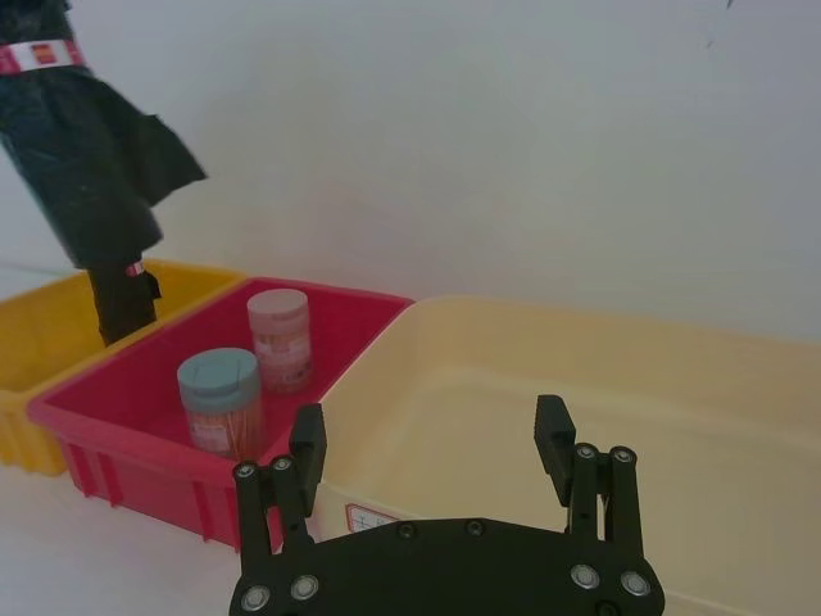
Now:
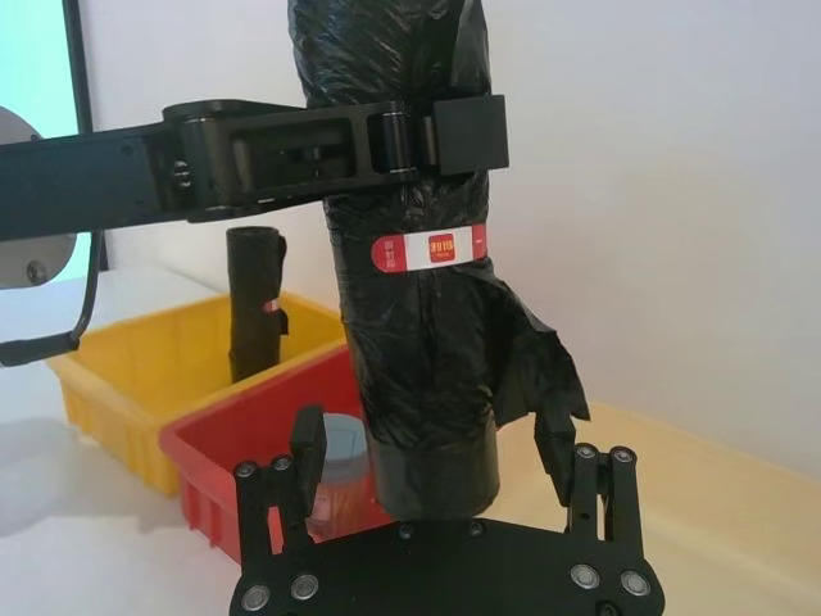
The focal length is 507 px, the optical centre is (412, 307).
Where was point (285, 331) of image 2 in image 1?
[157, 294]
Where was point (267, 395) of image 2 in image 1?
[145, 352]
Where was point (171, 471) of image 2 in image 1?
[52, 446]
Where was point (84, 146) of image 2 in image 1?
out of view
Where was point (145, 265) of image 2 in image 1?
out of view
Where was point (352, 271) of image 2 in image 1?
moved
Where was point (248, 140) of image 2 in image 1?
moved
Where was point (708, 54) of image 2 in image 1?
out of view
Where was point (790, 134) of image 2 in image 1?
[588, 21]
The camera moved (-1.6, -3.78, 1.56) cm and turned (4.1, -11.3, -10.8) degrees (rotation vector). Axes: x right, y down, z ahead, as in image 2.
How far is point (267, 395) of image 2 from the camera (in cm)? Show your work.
Same point in image 1: (145, 352)
Lens distortion: small
With the camera's turn undone = (145, 352) rotated by (-4.1, 11.3, 10.8) degrees = (254, 345)
Disparity in y = 345 - 395 = -50 px
Pixels from centre = 345 - 307 = 38 px
Depth = (focal length · move down - pixels from centre · move ahead) / disparity = (507 · (-3.78) - 38 · 1.56) / (-50) = (-1916.46 - 59.28) / (-50) = -1975.74 / (-50) = 39.5 cm
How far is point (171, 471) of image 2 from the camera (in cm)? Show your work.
Same point in image 1: (52, 446)
Lens distortion: small
With the camera's turn undone = (52, 446) rotated by (-4.1, 11.3, 10.8) degrees = (161, 413)
Disparity in y = 413 - 471 = -58 px
Pixels from centre = 413 - 307 = 106 px
Depth = (focal length · move down - pixels from centre · move ahead) / disparity = (507 · (-3.78) - 106 · 1.56) / (-58) = (-1916.46 - 165.36) / (-58) = -2081.82 / (-58) = 35.9 cm
